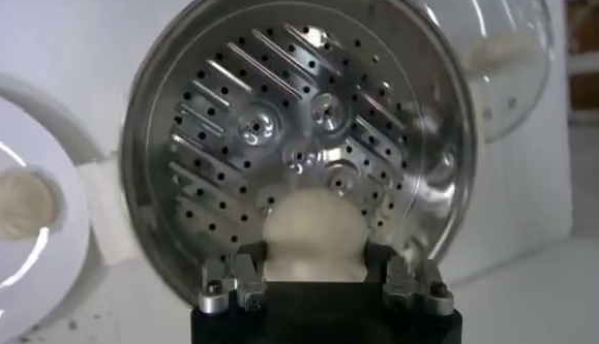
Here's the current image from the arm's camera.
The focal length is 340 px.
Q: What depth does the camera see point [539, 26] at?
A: Somewhere near 57.8 cm.
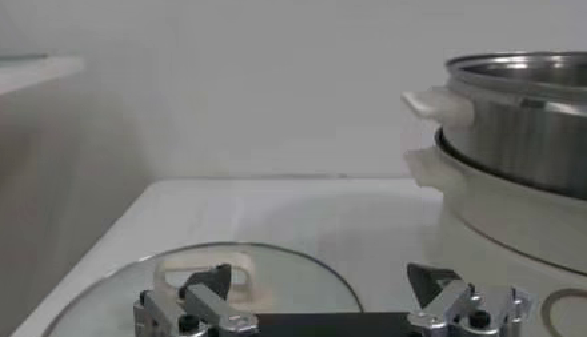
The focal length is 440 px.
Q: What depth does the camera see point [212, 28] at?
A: Somewhere near 69.6 cm.
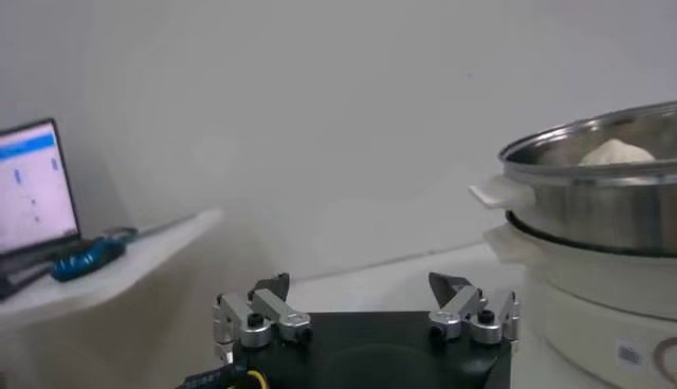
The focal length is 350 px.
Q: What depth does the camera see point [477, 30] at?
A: Somewhere near 62.5 cm.
